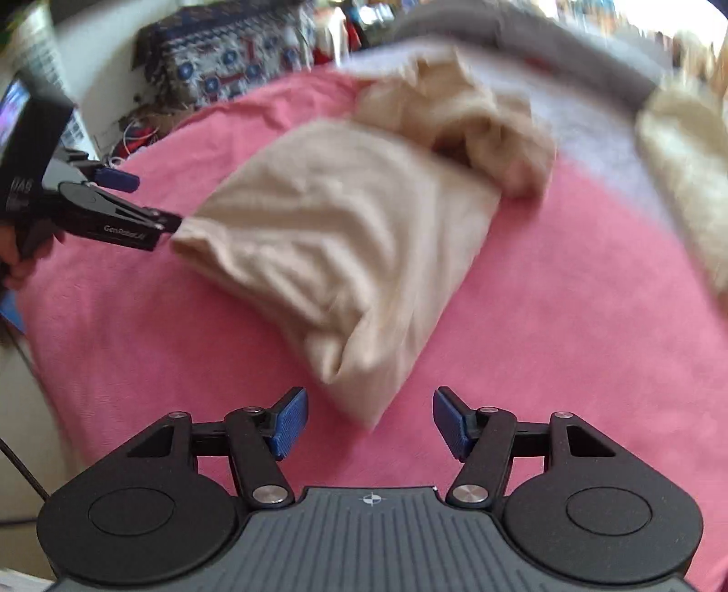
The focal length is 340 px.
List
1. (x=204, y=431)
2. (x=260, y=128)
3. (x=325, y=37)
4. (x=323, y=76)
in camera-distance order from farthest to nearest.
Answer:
(x=325, y=37) > (x=323, y=76) > (x=260, y=128) > (x=204, y=431)

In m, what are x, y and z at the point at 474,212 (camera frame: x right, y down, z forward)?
(0.082, -0.083, 0.258)

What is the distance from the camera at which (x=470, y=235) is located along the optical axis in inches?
9.74

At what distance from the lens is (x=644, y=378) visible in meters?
0.219

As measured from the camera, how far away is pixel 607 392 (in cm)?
21.2

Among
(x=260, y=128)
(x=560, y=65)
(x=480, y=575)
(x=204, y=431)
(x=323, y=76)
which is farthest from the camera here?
(x=560, y=65)

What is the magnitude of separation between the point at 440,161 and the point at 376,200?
8.9cm

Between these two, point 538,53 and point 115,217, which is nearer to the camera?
point 115,217

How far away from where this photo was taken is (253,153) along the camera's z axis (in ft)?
1.100

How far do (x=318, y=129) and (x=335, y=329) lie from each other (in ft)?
0.613

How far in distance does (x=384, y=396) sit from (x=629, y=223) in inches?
15.43

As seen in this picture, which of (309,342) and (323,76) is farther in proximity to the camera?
(323,76)

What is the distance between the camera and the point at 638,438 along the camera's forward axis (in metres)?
0.192

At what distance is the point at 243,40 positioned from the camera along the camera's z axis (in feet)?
3.037

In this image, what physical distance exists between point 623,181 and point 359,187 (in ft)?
1.453

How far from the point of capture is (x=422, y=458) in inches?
7.41

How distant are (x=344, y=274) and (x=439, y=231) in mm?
80

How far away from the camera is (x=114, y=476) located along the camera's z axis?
0.050m

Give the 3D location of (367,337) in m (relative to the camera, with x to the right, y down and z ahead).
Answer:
(-0.003, 0.012, 0.190)

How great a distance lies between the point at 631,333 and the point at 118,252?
19.05 inches

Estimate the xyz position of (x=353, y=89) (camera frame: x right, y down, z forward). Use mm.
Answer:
(-27, -338, 427)

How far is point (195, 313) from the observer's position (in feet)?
0.748

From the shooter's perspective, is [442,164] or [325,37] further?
[325,37]
